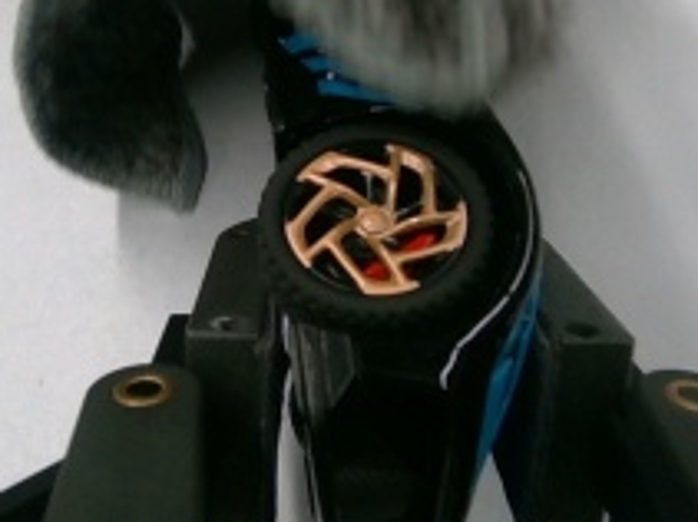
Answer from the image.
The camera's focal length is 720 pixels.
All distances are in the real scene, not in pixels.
pixel 587,341 / pixel 71,262 distance:
10.4 cm
depth to the toy car at 392,305:
7.0 cm
pixel 388,282 distance from viewpoint:
7.3 cm
pixel 322,450 → the toy car at 392,305 length:
1.7 cm
pixel 87,275 distance from lens:
13.9 cm
straight-line distance pixel 339,143 to pixel 388,282:
1.7 cm
